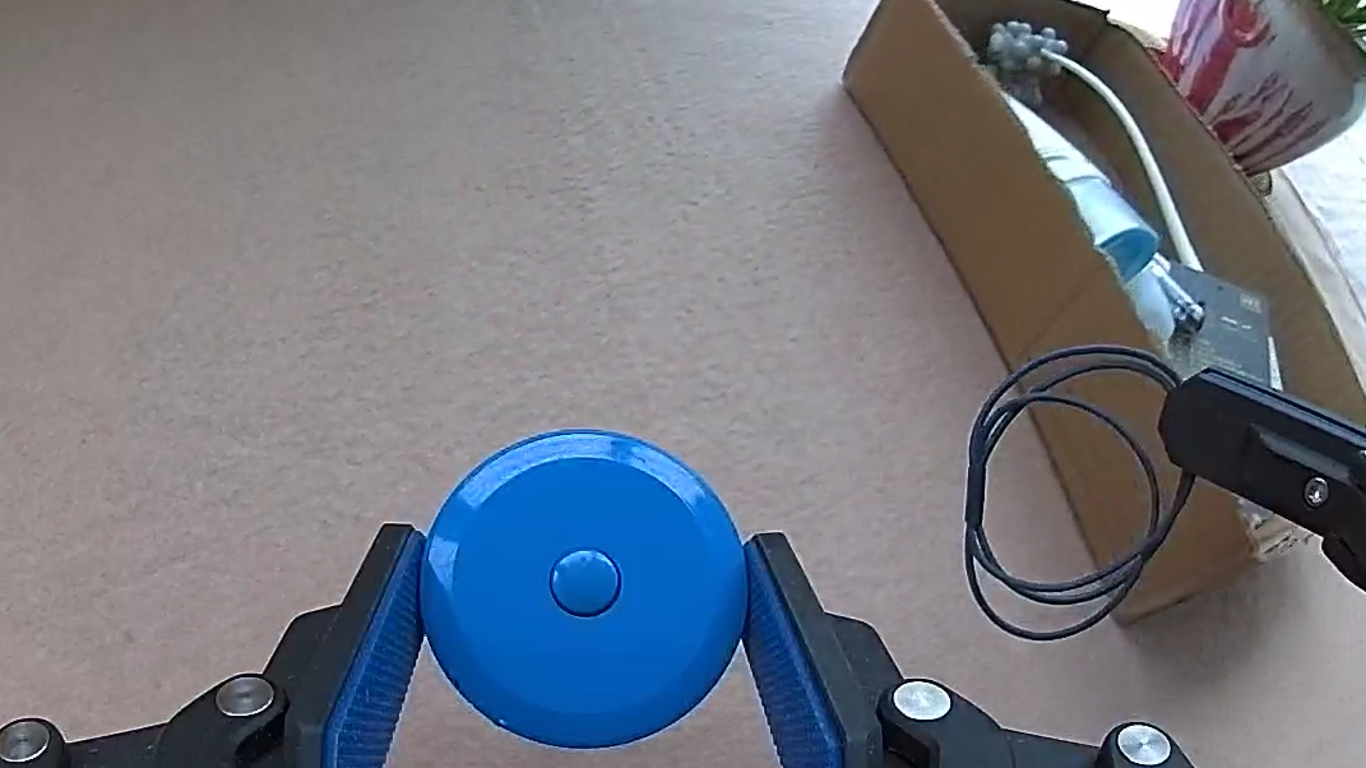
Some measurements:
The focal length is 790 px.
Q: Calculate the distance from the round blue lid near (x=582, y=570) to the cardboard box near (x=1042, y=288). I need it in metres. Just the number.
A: 0.196
